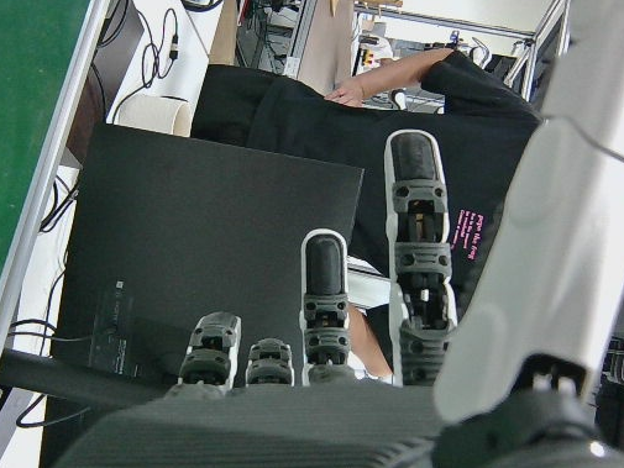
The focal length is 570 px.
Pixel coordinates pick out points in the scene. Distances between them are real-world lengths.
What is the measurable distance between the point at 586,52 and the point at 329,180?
0.527m

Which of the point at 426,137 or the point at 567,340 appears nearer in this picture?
the point at 567,340

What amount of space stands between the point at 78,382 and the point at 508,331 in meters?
0.566

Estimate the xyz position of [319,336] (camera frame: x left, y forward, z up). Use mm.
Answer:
(-3, 235, -42)

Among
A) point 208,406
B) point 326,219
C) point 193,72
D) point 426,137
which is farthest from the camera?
point 193,72

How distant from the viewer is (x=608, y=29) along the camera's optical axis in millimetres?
75

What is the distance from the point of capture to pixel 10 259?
0.825 ft

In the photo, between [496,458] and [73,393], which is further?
[73,393]

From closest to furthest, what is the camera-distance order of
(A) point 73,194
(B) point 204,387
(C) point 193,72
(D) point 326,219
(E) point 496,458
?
(E) point 496,458 → (B) point 204,387 → (D) point 326,219 → (A) point 73,194 → (C) point 193,72

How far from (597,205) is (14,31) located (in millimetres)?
228

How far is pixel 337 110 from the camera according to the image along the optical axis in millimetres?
1290

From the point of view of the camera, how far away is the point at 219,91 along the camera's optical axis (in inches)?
50.91

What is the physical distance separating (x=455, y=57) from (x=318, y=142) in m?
0.412

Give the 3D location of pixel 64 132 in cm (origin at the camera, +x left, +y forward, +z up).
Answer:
(12.1, 27.5, 4.9)

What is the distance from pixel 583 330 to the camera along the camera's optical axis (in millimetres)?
71

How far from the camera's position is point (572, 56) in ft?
0.256

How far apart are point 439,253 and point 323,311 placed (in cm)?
7.2

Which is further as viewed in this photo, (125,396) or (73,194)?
(73,194)

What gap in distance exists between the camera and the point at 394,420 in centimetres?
8.4

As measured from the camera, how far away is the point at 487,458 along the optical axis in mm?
67

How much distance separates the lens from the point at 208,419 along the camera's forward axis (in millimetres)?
86

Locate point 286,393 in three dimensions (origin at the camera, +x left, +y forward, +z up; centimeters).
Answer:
(0.4, 9.6, -2.7)

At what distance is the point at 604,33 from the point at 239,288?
563 mm
